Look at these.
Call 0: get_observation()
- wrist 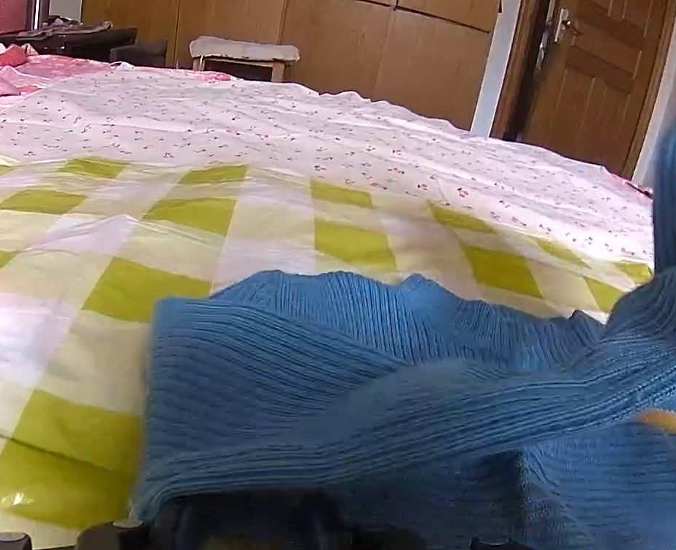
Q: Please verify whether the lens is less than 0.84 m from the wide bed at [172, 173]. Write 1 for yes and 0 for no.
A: 1
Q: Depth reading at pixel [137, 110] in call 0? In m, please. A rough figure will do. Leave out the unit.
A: 0.71
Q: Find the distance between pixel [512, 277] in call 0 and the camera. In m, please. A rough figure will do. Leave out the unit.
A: 0.38
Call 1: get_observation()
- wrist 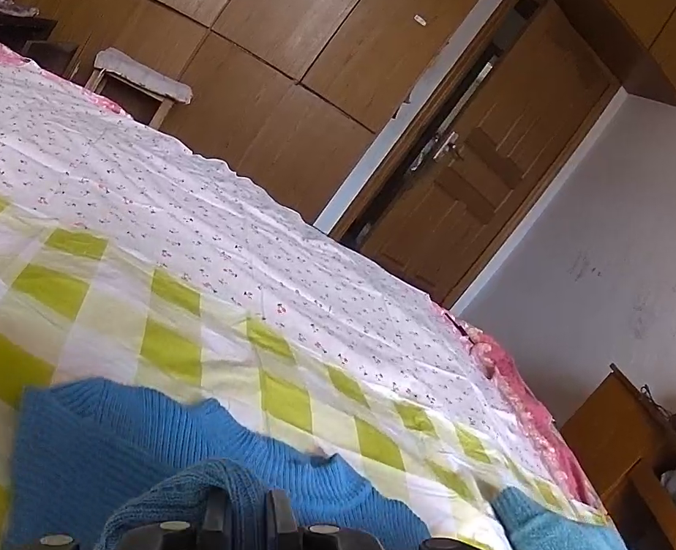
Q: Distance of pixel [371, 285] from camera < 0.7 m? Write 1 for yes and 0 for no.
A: 0
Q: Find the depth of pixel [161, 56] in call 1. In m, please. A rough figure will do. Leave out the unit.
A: 2.02
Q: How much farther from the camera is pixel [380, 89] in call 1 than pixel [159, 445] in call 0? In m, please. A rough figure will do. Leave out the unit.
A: 2.10
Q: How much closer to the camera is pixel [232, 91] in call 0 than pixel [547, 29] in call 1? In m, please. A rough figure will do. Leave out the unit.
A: 1.73
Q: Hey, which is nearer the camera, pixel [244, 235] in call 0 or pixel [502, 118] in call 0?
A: pixel [244, 235] in call 0
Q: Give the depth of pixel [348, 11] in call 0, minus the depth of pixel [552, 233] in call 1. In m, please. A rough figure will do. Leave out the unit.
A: -1.05
